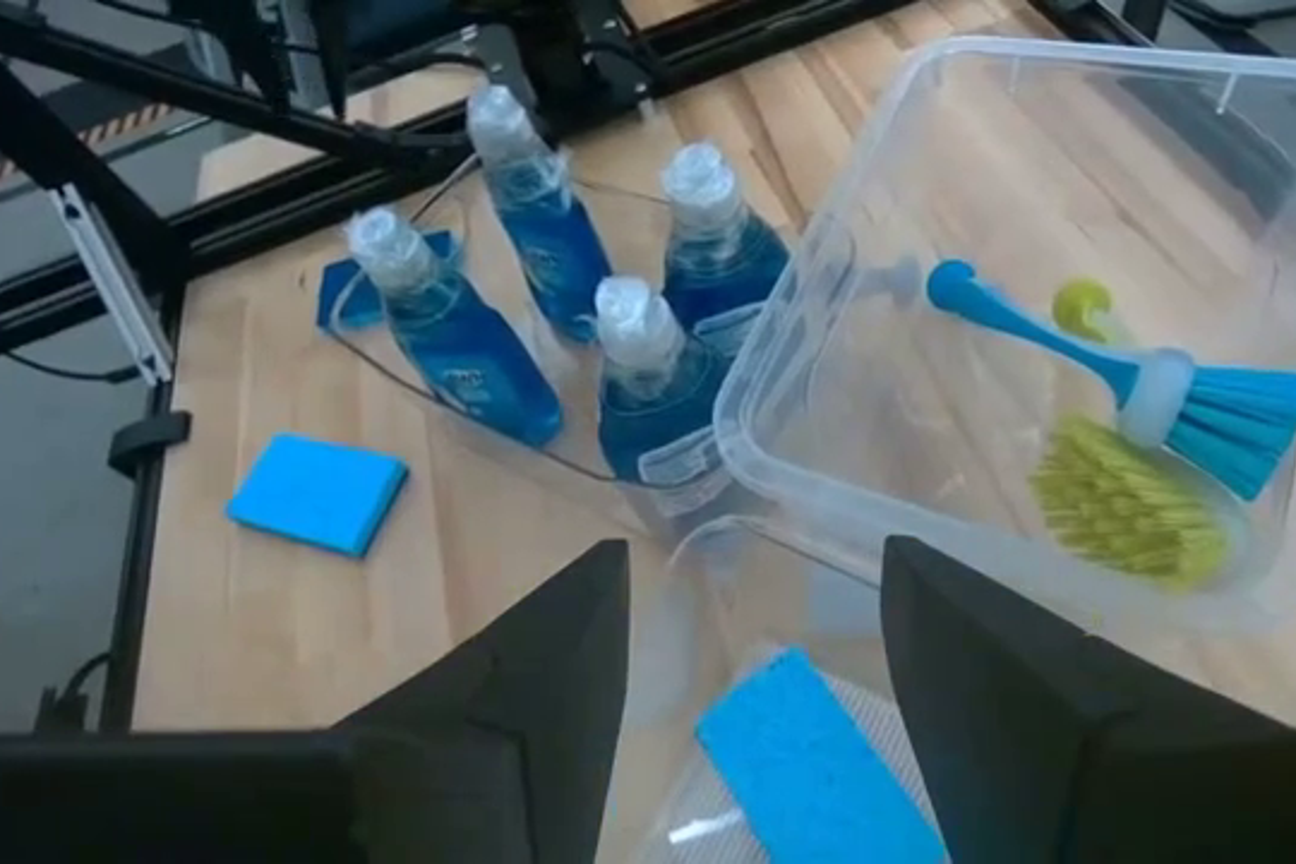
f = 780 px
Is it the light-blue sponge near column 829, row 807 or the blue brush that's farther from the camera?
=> The light-blue sponge.
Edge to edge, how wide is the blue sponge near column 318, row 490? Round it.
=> I'd put it at 7 cm.
